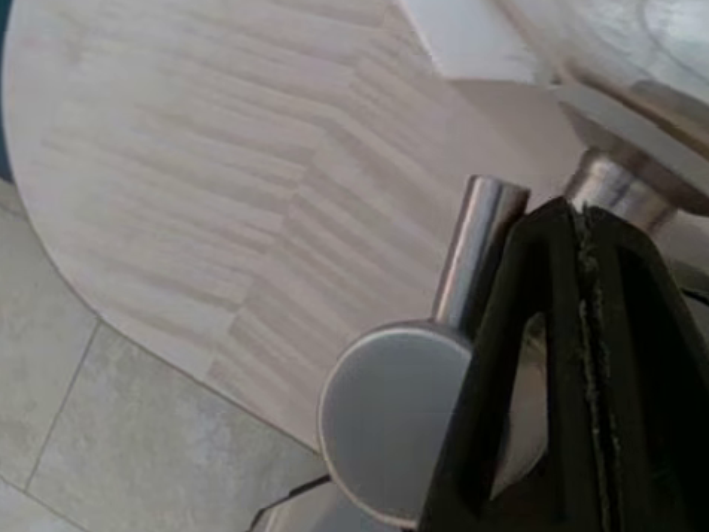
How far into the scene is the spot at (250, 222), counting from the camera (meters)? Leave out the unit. 0.426
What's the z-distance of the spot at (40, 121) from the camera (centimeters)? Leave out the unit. 48.3
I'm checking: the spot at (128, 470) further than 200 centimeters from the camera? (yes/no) No
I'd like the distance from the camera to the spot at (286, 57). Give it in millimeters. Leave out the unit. 427
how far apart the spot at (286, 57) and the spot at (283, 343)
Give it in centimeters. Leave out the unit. 12.4
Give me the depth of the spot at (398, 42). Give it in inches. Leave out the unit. 15.9
